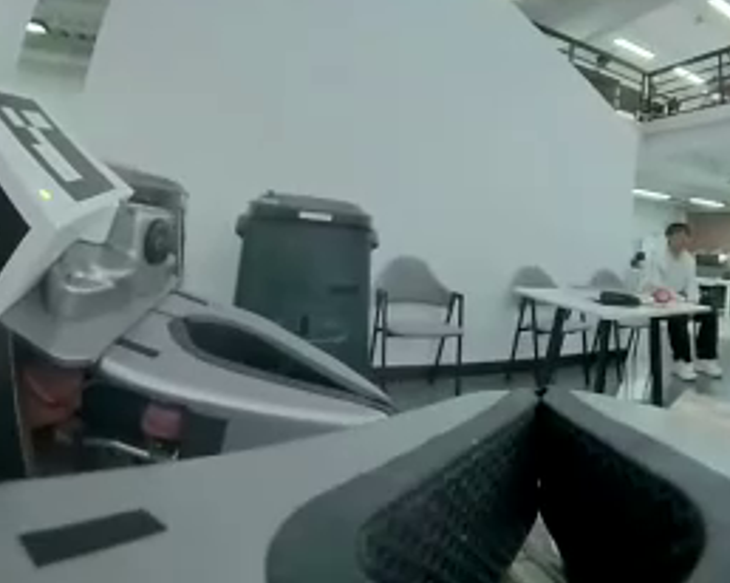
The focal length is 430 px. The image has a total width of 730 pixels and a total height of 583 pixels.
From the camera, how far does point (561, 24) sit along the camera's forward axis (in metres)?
5.757

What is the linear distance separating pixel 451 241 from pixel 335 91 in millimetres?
1160

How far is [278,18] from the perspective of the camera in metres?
2.207

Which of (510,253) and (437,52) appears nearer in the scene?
(437,52)

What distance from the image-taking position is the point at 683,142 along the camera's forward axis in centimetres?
393.2

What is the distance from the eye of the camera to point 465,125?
2.597 meters

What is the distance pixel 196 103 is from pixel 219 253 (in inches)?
30.74

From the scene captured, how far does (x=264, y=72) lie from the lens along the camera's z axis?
2258mm

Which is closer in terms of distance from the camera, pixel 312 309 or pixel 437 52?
pixel 312 309

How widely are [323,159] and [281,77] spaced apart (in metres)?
0.513

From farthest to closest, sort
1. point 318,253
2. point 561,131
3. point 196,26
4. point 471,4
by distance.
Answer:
point 561,131, point 471,4, point 196,26, point 318,253

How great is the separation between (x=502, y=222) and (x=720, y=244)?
5.276m

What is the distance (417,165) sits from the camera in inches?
100.97

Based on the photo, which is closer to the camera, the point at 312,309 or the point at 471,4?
the point at 312,309

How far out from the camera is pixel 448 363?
9.316 ft

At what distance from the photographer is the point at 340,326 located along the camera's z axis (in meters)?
1.926

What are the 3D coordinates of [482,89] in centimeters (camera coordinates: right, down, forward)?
(71.9, -133.9, 257.5)

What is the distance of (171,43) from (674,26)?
7.460 metres

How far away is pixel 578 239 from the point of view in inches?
117.97

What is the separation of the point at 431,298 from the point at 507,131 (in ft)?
4.113

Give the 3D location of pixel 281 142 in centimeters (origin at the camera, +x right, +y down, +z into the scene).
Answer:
(-48.5, -78.1, 235.8)

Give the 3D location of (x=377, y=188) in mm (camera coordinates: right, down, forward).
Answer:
(57, -597, 2536)

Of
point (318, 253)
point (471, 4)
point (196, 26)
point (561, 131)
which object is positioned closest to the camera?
point (318, 253)
